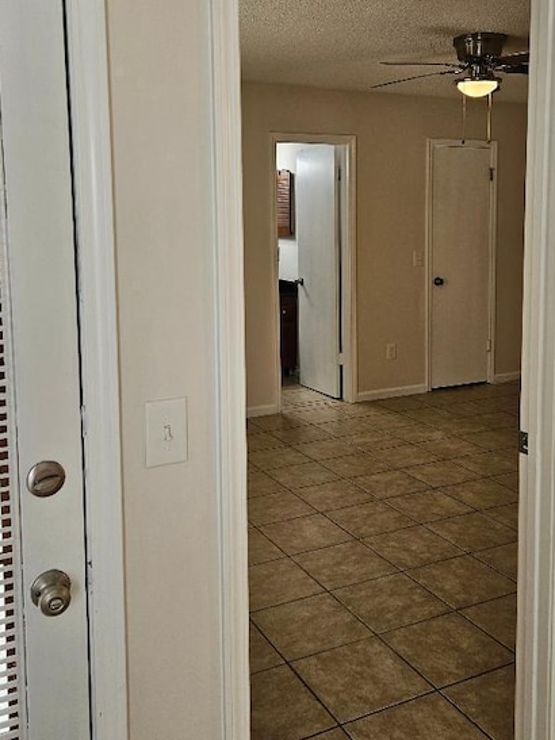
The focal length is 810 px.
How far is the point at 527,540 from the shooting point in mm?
2117

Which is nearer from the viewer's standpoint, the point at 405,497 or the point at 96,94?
the point at 96,94

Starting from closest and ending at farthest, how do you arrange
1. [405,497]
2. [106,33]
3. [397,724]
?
[106,33]
[397,724]
[405,497]

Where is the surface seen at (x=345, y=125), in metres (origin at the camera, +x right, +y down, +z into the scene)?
(0.52, -1.88, 6.10)

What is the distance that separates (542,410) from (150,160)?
1155 mm

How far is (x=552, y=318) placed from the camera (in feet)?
6.39

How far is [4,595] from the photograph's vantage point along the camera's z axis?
1485 millimetres

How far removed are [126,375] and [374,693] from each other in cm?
172

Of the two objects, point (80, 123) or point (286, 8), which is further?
point (286, 8)

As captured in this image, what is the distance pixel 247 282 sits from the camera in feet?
19.3

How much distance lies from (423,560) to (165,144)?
269 centimetres

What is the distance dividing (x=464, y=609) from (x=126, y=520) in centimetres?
207

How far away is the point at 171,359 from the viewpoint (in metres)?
1.56

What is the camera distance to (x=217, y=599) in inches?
66.4

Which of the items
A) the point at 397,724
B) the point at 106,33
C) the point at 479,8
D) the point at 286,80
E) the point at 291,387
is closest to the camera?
the point at 106,33

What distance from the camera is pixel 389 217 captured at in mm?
6408

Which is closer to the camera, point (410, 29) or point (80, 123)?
point (80, 123)

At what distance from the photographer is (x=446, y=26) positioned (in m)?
3.99

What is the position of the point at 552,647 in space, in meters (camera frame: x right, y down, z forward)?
(0.70, 0.71, 2.10)

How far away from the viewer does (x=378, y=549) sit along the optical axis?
3.81 metres

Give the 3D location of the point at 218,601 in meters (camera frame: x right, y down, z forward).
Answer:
(-0.12, 0.46, 1.68)

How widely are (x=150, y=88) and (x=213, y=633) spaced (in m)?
1.07

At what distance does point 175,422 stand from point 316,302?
5334 mm
